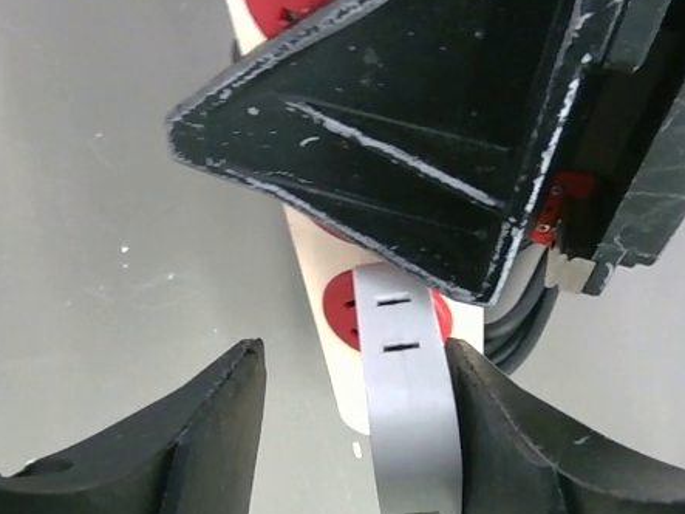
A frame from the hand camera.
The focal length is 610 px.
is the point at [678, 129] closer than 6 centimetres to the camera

No.

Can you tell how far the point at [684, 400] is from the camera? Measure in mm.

368 millimetres.

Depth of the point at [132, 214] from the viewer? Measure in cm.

24.6 centimetres.

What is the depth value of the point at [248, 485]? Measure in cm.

12.8 centimetres.

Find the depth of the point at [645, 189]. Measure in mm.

93 millimetres.

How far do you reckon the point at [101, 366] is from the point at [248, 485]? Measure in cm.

14.3 centimetres.

